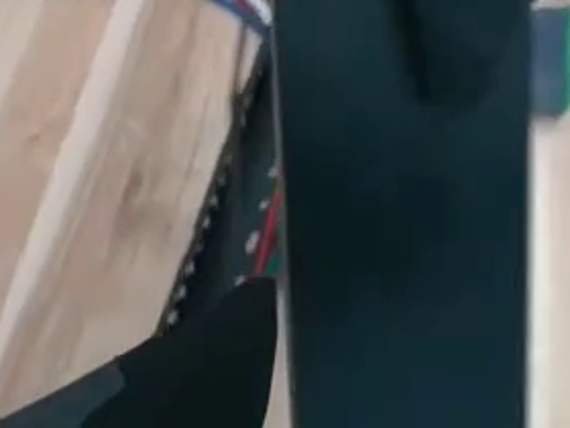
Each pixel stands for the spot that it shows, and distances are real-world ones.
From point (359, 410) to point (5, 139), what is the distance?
1.169 feet

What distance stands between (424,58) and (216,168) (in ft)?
1.015

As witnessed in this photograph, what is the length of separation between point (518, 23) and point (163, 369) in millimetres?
86

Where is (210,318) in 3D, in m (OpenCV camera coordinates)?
(-0.009, 0.014, 0.089)

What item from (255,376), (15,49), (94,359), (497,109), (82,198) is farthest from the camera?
(15,49)

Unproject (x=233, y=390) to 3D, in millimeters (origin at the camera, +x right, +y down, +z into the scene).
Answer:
(-6, 22, 87)

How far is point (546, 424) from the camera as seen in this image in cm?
36.3

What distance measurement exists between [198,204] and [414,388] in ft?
0.963

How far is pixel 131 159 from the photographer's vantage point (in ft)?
1.386

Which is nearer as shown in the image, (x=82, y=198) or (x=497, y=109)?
(x=497, y=109)

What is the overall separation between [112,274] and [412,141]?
30.1cm

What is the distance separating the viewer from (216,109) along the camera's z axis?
0.438 metres

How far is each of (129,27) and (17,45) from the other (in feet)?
0.232

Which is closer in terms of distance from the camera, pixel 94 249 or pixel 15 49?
pixel 94 249

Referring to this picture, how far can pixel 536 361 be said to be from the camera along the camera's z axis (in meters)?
0.376

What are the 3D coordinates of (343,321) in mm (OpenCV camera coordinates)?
(12, 21, 130)

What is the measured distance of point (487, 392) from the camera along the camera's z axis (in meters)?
0.130

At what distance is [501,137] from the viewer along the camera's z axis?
121mm

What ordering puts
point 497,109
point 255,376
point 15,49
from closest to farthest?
point 255,376 → point 497,109 → point 15,49

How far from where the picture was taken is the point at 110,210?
16.12 inches

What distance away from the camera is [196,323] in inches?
3.53

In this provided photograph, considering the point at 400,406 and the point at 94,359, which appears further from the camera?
the point at 94,359

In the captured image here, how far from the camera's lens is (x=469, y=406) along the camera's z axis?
0.131 metres
